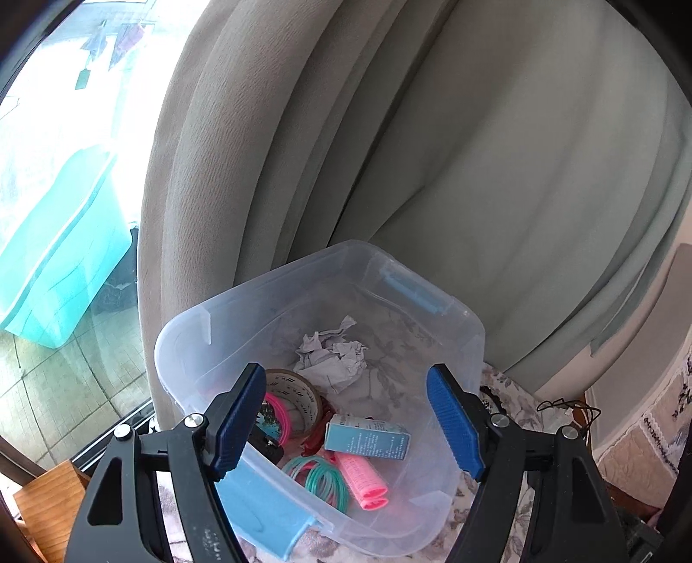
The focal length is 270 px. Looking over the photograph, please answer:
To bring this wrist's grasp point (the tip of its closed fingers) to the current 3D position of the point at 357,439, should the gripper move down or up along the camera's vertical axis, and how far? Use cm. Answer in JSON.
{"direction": "down", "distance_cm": 8.4}

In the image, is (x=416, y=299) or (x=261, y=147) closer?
(x=261, y=147)

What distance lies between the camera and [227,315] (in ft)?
0.622

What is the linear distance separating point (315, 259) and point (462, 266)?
288mm

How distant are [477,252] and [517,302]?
0.424 feet

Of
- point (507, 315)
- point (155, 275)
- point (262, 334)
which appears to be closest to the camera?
point (155, 275)

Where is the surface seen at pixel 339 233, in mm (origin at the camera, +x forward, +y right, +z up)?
(507, -10, 125)

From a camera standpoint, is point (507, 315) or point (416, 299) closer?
point (416, 299)

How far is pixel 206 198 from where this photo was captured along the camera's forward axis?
0.159 metres

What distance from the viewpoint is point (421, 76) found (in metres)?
0.306

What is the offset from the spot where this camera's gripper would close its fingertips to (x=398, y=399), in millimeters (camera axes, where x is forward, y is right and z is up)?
(247, 81, -119)

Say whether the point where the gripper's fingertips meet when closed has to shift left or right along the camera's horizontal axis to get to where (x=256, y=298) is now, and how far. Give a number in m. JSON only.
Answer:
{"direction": "left", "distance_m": 0.074}

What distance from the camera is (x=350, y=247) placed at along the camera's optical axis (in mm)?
331

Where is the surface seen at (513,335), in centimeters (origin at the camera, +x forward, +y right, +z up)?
(44.4, 33.0, -7.4)

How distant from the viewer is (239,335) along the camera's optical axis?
21.4 cm

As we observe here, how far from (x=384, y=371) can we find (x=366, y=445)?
219 mm

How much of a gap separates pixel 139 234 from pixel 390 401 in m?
0.375

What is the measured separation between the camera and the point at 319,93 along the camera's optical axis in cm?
17.5

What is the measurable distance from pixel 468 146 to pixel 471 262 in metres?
0.198

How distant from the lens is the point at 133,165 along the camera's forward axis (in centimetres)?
71.9

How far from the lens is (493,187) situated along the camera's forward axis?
1.121ft

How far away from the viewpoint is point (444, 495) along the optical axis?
0.390 ft

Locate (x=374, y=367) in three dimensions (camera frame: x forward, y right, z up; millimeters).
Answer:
(413, 47, -110)

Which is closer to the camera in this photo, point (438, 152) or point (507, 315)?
point (438, 152)

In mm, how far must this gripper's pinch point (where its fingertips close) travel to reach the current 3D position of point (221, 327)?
111

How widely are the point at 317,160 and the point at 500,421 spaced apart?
36.2 cm

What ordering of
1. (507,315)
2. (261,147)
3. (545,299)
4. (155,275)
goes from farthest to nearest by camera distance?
(507,315) > (545,299) > (155,275) > (261,147)
